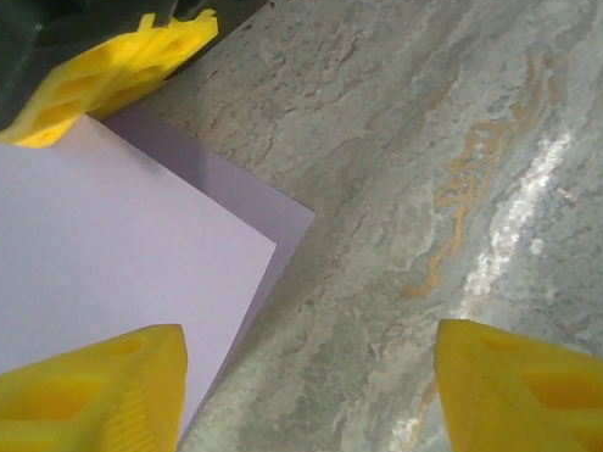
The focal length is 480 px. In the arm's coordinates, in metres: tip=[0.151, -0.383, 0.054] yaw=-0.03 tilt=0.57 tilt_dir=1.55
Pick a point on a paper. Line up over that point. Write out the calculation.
Paper: at (55, 250)
Spot straight below the gripper: (309, 314)
Offset right in the image ≈ -0.071 m
Offset up in the image ≈ 0.018 m
Image right, in the arm's axes = (cos(yaw), sin(yaw)) = (cos(-0.03), sin(-0.03)) = (1.000, -0.030)
Image up, in the arm's axes = (-sin(yaw), cos(yaw)) = (0.030, 1.000)
Move = offset right × image right + offset up × image up = -0.071 × (1.000, -0.030) + 0.018 × (0.030, 1.000) = (-0.070, 0.020) m
Goal = tip + move = (0.151, -0.383) + (-0.070, 0.020) = (0.081, -0.363) m
Distance to move = √((-0.070)² + 0.020²) = 0.073 m
Lined up before moving (within 0.02 m)? 0.073 ≥ 0.02, so no
